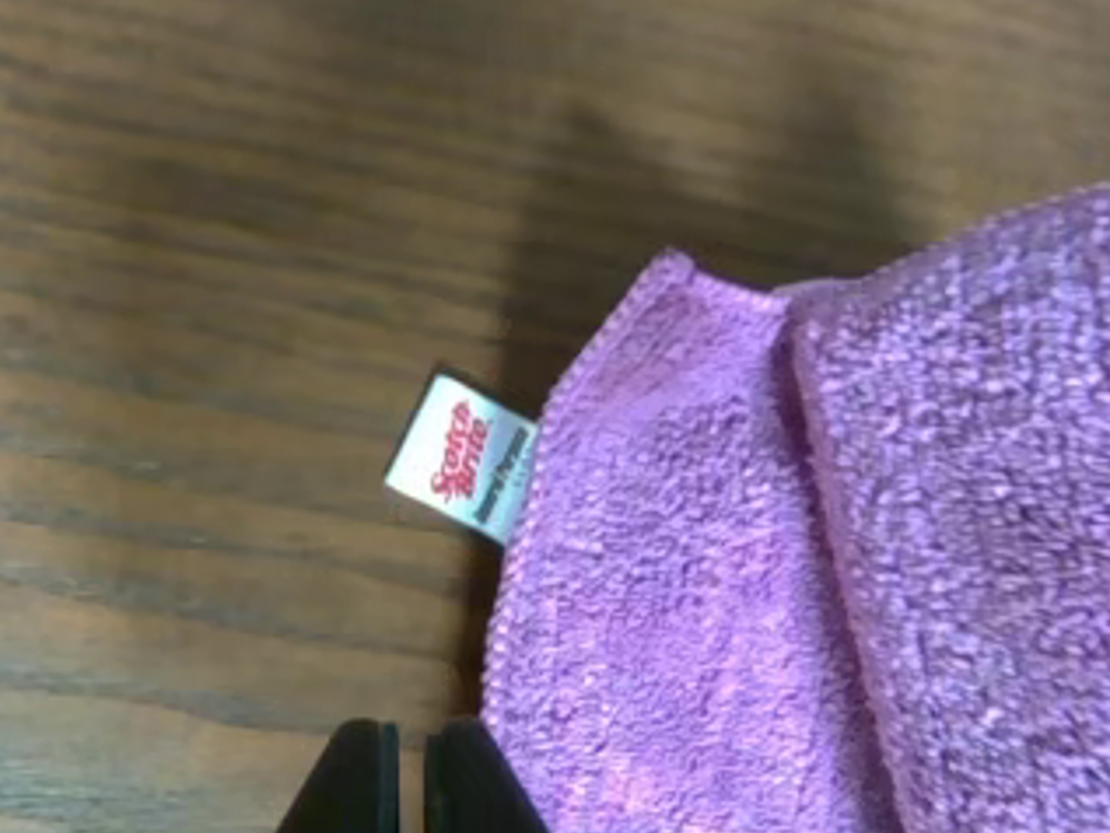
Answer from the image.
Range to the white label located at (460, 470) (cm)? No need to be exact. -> The white label located at (460, 470) lies at roughly 19 centimetres from the camera.
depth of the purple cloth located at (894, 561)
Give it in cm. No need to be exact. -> From where the picture was taken, the purple cloth located at (894, 561) is about 15 centimetres away.
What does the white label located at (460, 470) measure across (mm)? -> From the image, the width of the white label located at (460, 470) is estimated at 23 millimetres.
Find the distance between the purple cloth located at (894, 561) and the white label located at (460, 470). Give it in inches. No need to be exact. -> The Euclidean distance from the purple cloth located at (894, 561) to the white label located at (460, 470) measures 3 inches.
